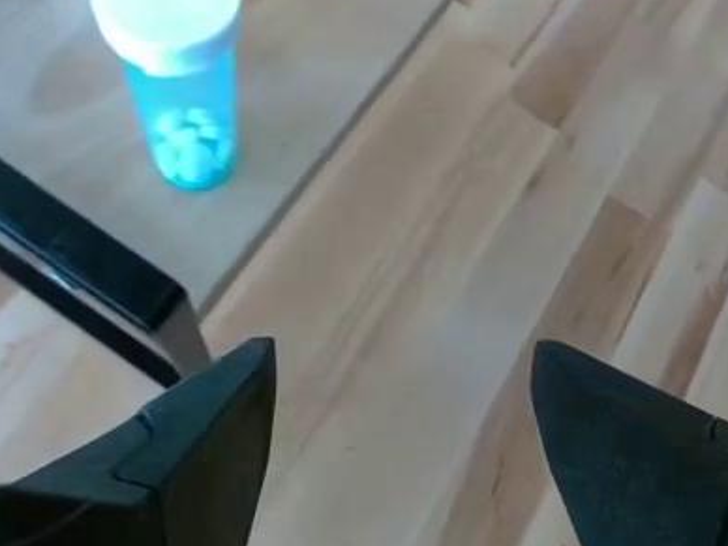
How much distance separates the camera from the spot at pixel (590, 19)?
40.1 cm.
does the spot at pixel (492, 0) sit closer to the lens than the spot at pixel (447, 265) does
No.
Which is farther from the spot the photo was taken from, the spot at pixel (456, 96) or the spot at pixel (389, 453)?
The spot at pixel (456, 96).
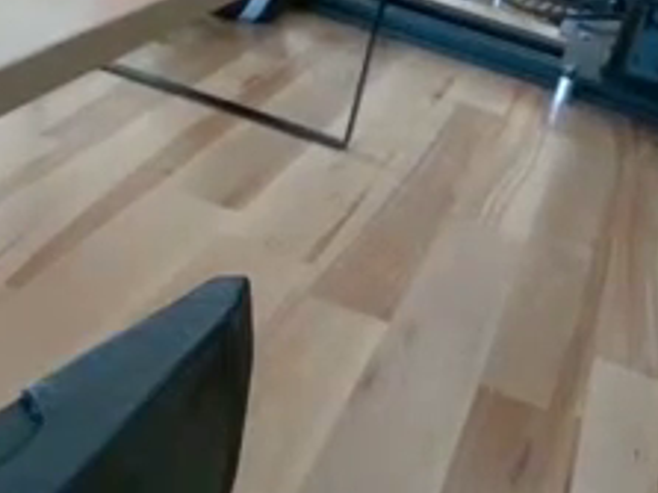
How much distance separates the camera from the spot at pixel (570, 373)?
40.3 cm.
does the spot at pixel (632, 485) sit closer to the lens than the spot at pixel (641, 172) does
Yes.
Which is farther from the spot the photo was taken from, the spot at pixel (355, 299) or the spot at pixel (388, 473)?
The spot at pixel (355, 299).
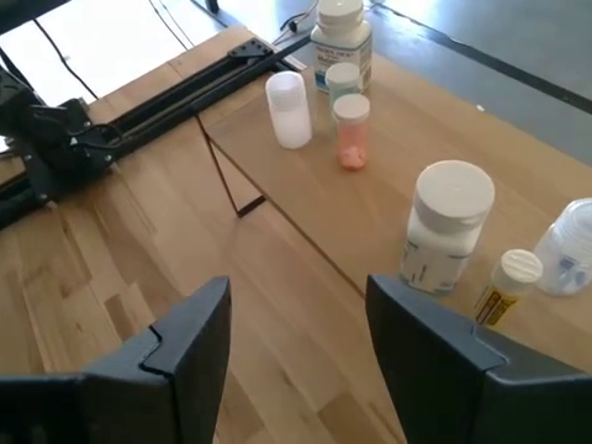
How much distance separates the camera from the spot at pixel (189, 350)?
6.3 cm.
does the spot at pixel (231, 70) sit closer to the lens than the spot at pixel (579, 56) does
Yes.
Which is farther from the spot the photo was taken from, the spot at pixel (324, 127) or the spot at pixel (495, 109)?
The spot at pixel (495, 109).
